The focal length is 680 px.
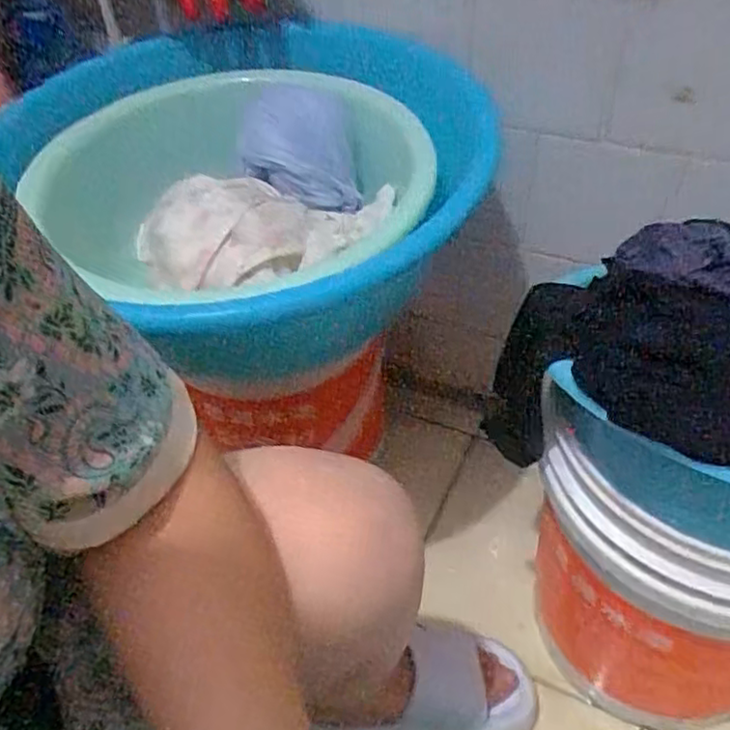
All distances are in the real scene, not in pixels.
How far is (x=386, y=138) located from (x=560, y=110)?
7.61 inches

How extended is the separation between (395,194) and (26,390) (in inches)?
17.96

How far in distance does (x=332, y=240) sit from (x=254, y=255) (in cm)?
7.2

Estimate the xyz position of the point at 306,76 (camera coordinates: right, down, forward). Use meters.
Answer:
(-0.062, -0.304, 0.720)

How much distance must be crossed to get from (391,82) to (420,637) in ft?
2.021

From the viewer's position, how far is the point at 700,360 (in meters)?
0.556

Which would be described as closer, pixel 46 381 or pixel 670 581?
pixel 46 381

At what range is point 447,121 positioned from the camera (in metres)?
0.738

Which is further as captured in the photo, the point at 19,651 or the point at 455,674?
the point at 455,674

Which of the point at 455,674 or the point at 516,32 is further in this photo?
the point at 455,674

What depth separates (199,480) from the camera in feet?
1.074

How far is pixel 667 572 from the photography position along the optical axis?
50.5 cm

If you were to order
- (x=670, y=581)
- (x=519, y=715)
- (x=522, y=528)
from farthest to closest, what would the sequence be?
1. (x=522, y=528)
2. (x=519, y=715)
3. (x=670, y=581)

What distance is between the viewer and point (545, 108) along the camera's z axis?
28.48 inches

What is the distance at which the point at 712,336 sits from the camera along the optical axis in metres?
0.548

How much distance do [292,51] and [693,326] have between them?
51.8cm

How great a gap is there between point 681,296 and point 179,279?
1.399 feet

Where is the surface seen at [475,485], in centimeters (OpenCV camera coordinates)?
(14.8, 16.1, 91.7)

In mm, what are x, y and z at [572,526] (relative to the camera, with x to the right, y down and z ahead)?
(175, 137, 578)

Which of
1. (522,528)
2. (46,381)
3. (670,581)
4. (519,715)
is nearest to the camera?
(46,381)

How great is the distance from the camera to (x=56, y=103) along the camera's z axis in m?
0.732

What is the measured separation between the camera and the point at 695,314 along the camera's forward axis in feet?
1.787

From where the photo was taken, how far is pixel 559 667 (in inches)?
30.34
